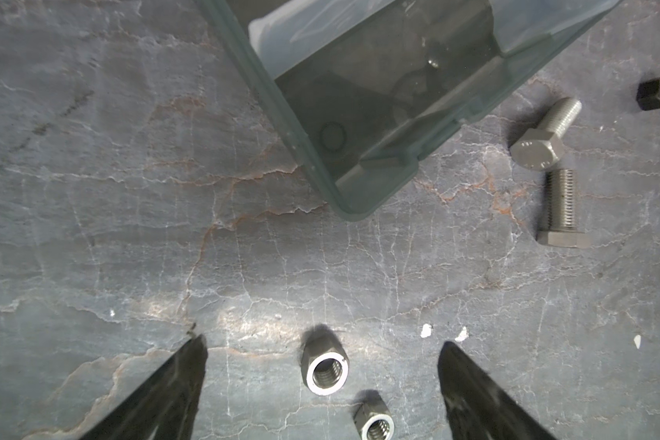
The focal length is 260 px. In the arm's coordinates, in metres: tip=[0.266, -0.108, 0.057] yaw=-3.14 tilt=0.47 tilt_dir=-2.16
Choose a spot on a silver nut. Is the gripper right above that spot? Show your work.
Silver nut: at (325, 371)
Going straight down, the gripper lands at: (292, 293)
Offset right in the picture ≈ 0.017 m
Offset up in the picture ≈ -0.042 m
Picture right, in the arm's axes = (cos(yaw), sin(yaw)) = (cos(-3.14), sin(-3.14)) = (-1.000, -0.002)
Picture up, in the arm's axes = (-sin(yaw), cos(yaw)) = (0.002, -1.000)
Move = offset right * picture right + offset up * picture up = 0.017 * (-1.000, -0.002) + (-0.042) * (0.002, -1.000) = (-0.017, 0.042) m
New position = tip + move = (0.266, -0.108) + (-0.017, 0.042) = (0.249, -0.066) m
Length of the move = sqrt((-0.017)^2 + 0.042^2) = 0.045 m
Lined up (within 0.02 m)? 0.045 >= 0.02, so no
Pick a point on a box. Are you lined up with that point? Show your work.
Box: at (328, 93)
Going straight down, the gripper lands at: (292, 293)
Offset right in the picture ≈ 0.019 m
Offset up in the picture ≈ 0.101 m
Picture right, in the arm's axes = (cos(yaw), sin(yaw)) = (cos(-3.14), sin(-3.14)) = (-1.000, -0.002)
Picture up, in the arm's axes = (-sin(yaw), cos(yaw)) = (0.002, -1.000)
Move = offset right * picture right + offset up * picture up = 0.019 * (-1.000, -0.002) + 0.101 * (0.002, -1.000) = (-0.019, -0.101) m
New position = tip + move = (0.266, -0.108) + (-0.019, -0.101) = (0.247, -0.209) m
Length of the move = sqrt((-0.019)^2 + (-0.101)^2) = 0.103 m
Lined up (within 0.02 m)? 0.103 >= 0.02, so no
